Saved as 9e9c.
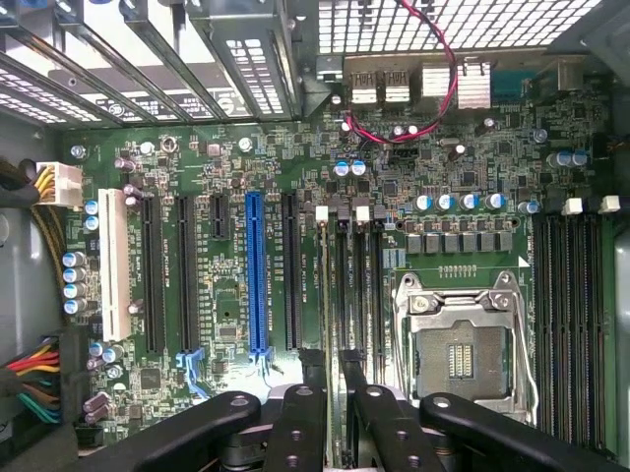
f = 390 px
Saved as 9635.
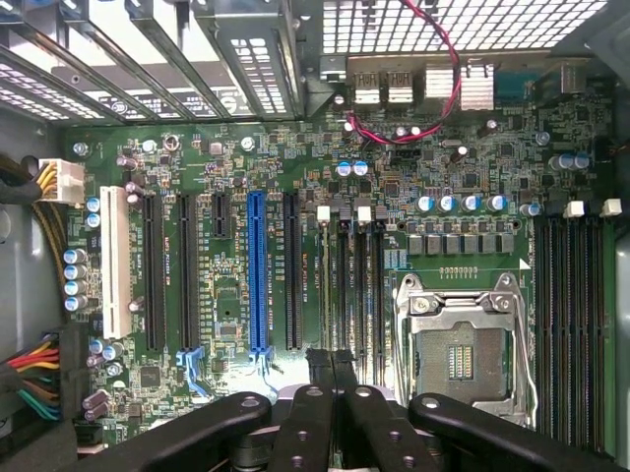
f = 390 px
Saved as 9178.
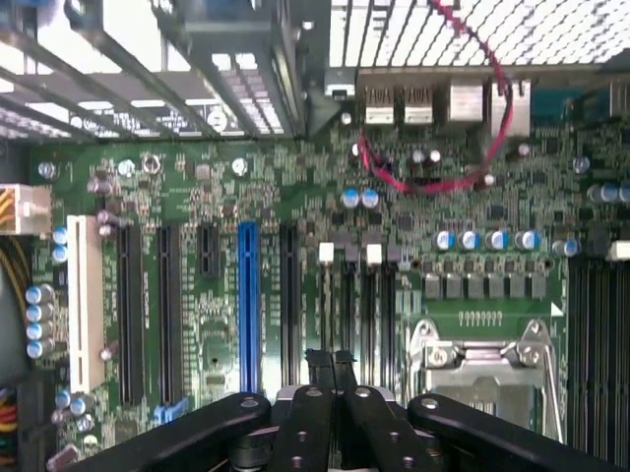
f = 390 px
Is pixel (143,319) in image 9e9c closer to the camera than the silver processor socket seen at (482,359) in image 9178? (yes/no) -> No.
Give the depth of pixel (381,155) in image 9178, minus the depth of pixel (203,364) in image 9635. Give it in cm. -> -3.6
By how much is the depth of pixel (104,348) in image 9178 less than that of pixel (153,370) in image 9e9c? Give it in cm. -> 3.2
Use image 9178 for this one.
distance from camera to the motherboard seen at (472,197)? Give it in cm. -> 19.5
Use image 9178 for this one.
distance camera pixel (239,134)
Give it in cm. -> 18.7
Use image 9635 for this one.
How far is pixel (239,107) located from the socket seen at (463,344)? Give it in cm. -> 18.4
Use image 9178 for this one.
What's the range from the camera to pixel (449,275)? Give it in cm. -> 19.3
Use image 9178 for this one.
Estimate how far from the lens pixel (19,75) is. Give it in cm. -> 11.8
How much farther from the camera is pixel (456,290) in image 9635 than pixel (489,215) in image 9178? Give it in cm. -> 3.0
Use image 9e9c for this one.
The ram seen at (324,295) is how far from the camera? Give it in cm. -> 22.7
